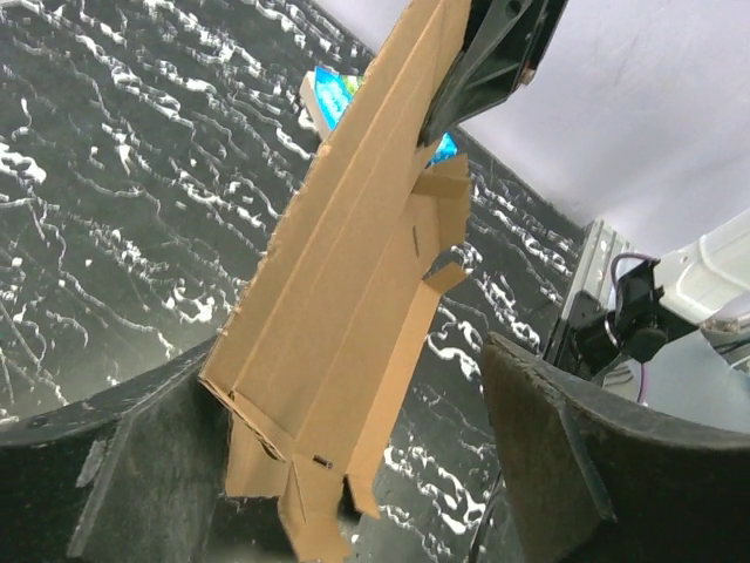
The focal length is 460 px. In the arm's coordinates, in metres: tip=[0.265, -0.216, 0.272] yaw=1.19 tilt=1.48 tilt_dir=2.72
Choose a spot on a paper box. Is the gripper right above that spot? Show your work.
Paper box: at (345, 235)
Going straight down, the gripper lands at: (212, 482)
Offset right in the image ≈ -0.005 m (measured in the arm's xy plane; from this camera angle, the point appears right of the landing spot)
Offset up in the image ≈ 0.048 m
Image right, in the arm's axes = (cos(yaw), sin(yaw)) = (cos(1.19), sin(1.19)) = (0.372, 0.928)
Image up, in the arm's axes = (-sin(yaw), cos(yaw)) = (-0.928, 0.372)
Move = offset right * image right + offset up * image up = -0.005 * (0.372, 0.928) + 0.048 * (-0.928, 0.372) = (-0.046, 0.013) m
Goal = tip + move = (0.265, -0.216) + (-0.046, 0.013) = (0.219, -0.203) m
Distance to move = sqrt((-0.046)^2 + 0.013^2) = 0.048 m
Lined up (within 0.02 m)? 0.048 >= 0.02, so no
